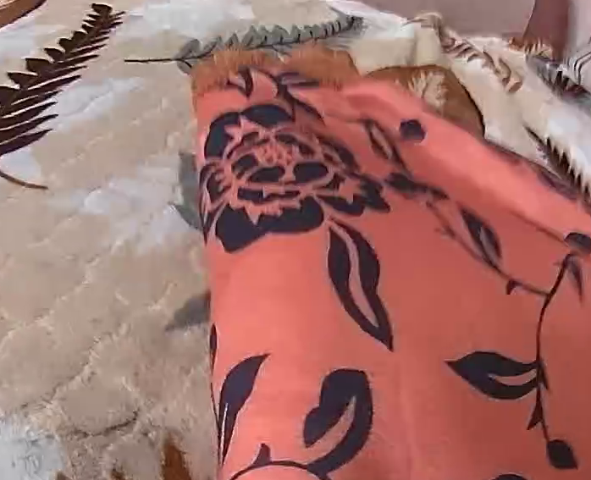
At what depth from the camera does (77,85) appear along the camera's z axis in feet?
0.936

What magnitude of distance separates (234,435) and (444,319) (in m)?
0.066

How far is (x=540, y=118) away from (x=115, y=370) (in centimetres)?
42.6

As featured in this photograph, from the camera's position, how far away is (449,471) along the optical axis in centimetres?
10.6

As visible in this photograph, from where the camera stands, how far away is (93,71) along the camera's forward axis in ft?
0.986

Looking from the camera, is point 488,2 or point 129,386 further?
point 488,2

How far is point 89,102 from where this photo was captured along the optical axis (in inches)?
10.76

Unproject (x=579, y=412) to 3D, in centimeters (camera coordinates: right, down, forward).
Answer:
(8.8, 4.5, 13.5)

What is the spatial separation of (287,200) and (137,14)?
304mm

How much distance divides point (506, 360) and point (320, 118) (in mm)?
119

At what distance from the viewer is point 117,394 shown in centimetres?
15.2

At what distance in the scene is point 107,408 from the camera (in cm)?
14.7

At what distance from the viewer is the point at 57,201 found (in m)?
0.211

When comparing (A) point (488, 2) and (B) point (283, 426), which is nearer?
(B) point (283, 426)

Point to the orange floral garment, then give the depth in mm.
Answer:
(436, 332), 135 mm

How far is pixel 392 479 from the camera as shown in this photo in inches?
4.02

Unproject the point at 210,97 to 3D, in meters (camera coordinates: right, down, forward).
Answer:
(-0.034, -0.063, 0.218)

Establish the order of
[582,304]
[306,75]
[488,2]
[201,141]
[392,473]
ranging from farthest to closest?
[488,2] → [306,75] → [201,141] → [582,304] → [392,473]
